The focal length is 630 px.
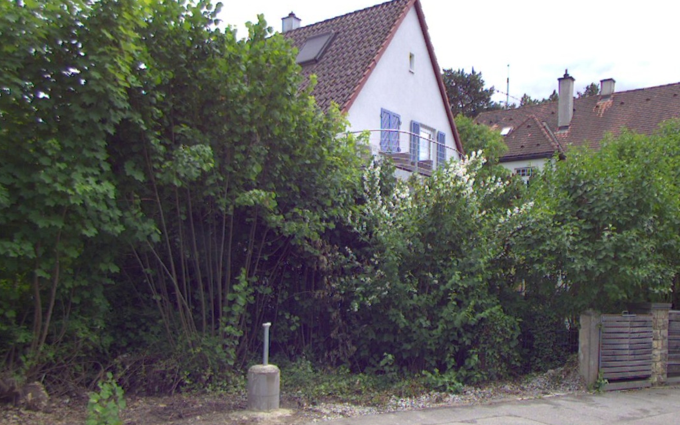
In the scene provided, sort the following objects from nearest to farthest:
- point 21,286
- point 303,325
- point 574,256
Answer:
point 21,286 → point 574,256 → point 303,325

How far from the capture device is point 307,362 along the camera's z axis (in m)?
10.1

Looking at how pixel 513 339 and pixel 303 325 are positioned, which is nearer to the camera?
pixel 513 339

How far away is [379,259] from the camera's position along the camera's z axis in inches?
446

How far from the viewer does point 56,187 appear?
7.11m

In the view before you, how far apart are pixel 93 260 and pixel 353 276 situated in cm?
389

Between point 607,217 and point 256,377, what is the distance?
223 inches

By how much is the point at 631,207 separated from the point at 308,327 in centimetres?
527

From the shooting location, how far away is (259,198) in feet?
26.3

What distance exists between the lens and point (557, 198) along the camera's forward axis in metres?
9.89

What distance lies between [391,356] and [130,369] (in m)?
4.01

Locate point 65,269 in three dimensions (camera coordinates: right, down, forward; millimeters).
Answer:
(-3382, 669, 7741)

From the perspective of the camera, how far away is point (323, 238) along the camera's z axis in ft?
33.3

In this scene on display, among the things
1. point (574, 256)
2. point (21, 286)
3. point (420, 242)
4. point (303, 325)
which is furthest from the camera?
point (303, 325)

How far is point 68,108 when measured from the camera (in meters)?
6.92

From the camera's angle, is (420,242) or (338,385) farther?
(420,242)

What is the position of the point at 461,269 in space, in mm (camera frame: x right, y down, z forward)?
(1792, 821, 9408)

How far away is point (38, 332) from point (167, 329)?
73.1 inches

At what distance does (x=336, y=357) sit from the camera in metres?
10.6

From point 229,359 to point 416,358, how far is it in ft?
9.56

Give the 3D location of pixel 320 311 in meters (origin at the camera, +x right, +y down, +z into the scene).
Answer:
(-0.33, 1.65, 10.87)

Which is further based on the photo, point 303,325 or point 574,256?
point 303,325

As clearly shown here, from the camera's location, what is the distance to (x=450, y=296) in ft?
31.0
